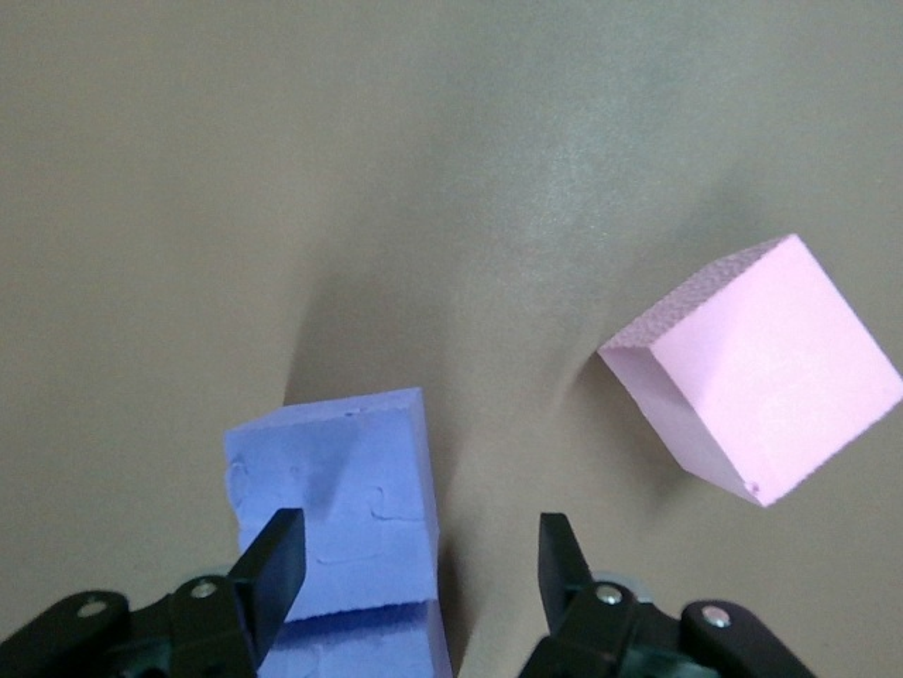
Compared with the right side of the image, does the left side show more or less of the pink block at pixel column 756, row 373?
less
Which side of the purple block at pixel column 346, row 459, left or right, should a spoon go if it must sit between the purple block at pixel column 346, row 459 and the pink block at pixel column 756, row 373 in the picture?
right
